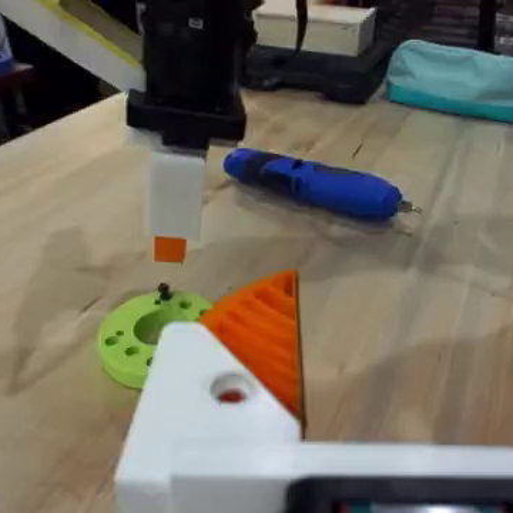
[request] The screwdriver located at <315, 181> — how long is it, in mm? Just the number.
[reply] 216
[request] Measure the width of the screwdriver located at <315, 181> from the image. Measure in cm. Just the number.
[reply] 4.5
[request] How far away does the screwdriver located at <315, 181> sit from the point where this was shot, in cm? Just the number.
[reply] 54.2
